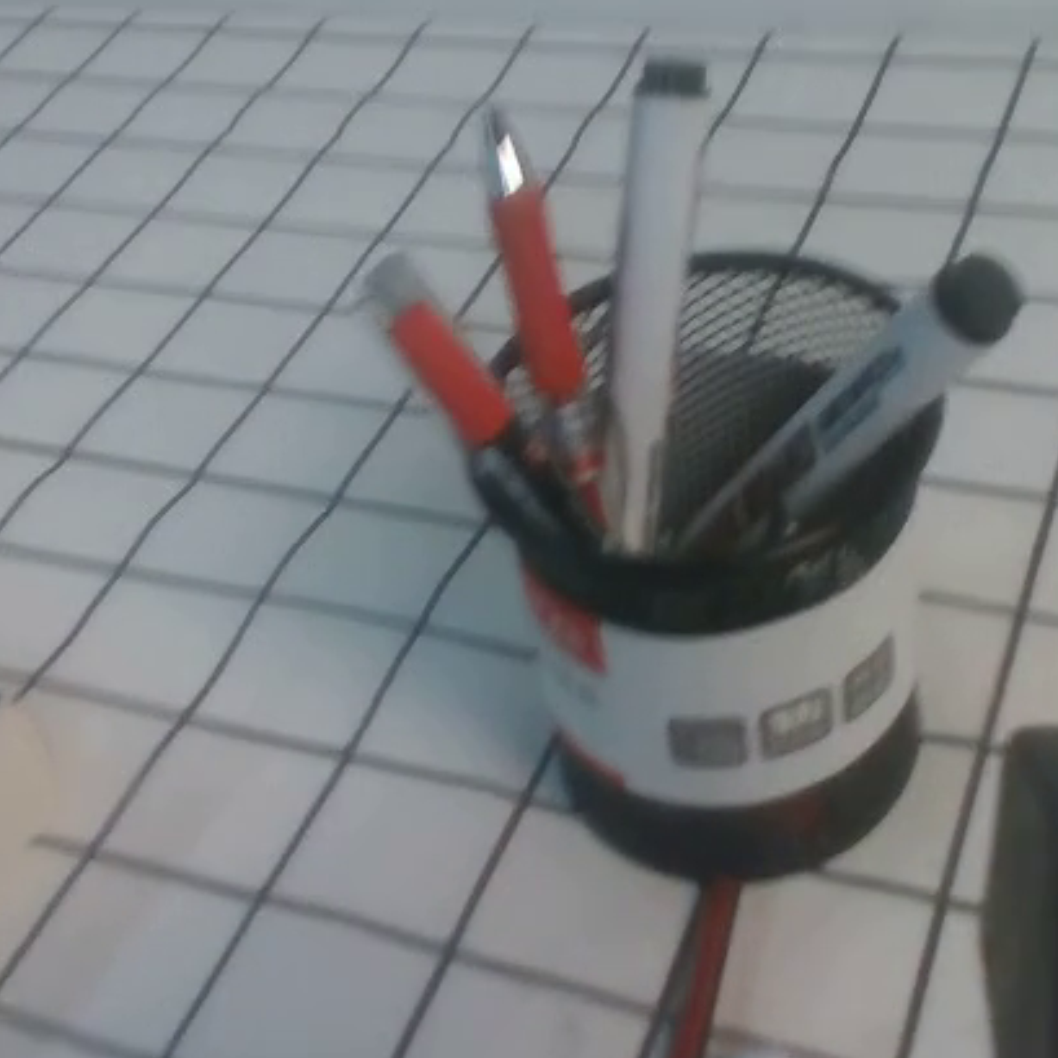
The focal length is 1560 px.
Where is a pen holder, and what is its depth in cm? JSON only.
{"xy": [733, 702], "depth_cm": 30.1}
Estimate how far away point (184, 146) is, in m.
0.617
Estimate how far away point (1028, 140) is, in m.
0.524
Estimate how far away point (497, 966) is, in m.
0.335
